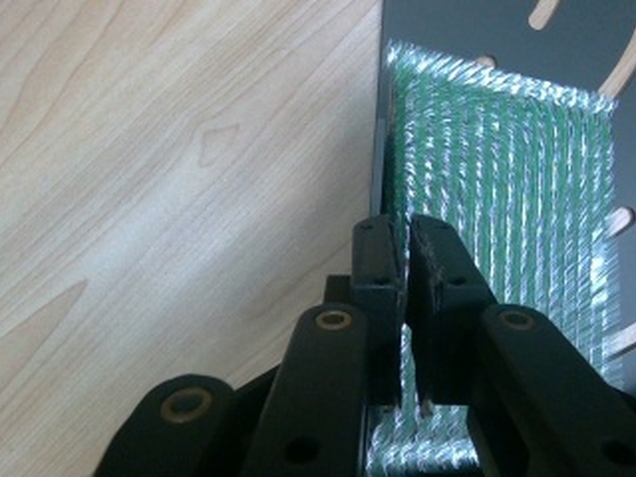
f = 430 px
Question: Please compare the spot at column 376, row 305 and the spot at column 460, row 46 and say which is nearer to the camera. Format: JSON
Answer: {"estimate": "spot at column 376, row 305"}

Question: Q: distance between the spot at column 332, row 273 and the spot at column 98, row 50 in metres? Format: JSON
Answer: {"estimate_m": 0.129}

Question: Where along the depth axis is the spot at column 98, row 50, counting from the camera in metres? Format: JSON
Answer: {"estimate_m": 0.180}

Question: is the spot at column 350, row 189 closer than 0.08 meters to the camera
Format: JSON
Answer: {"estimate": false}

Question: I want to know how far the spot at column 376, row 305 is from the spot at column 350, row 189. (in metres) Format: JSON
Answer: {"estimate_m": 0.095}

